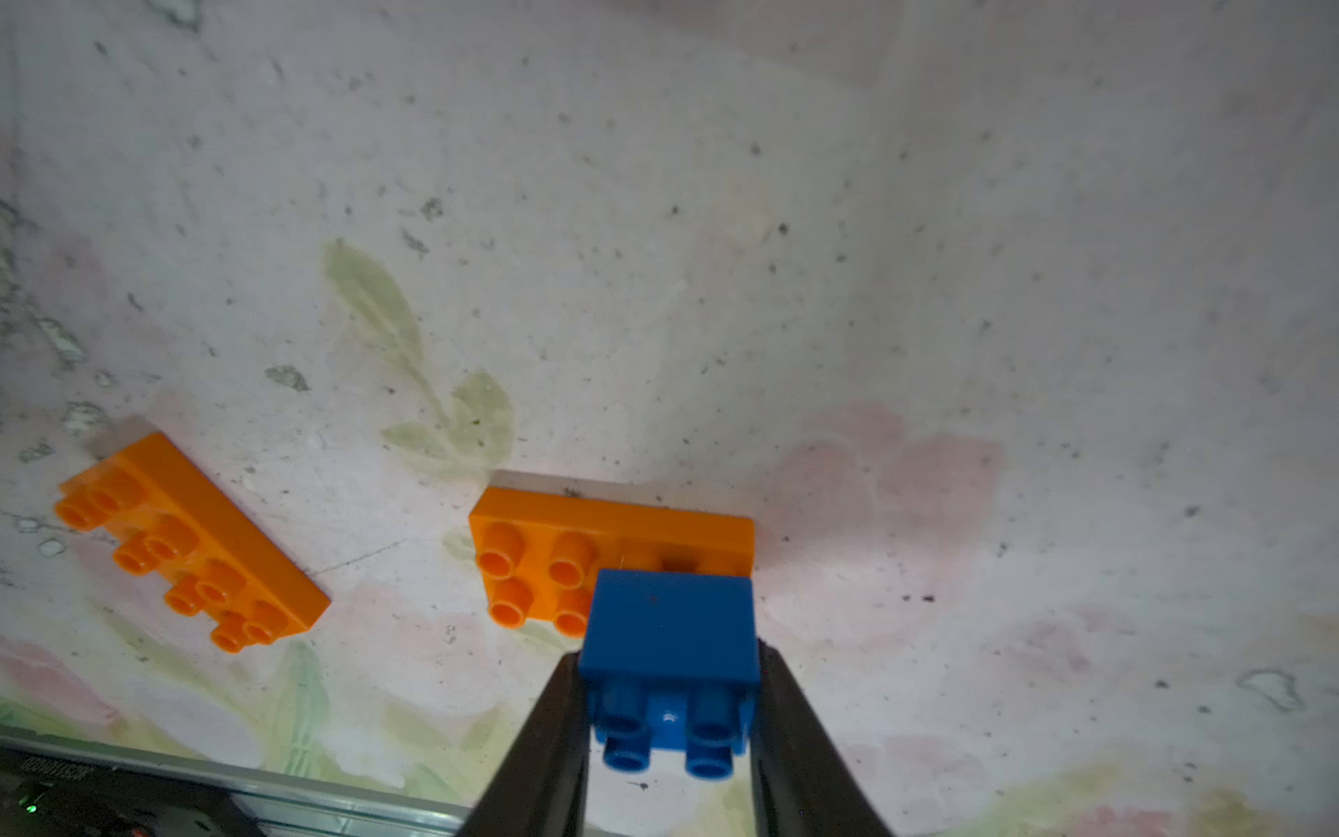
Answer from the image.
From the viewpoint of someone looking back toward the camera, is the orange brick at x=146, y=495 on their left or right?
Right.
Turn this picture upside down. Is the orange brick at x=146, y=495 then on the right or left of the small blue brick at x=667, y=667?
Right.
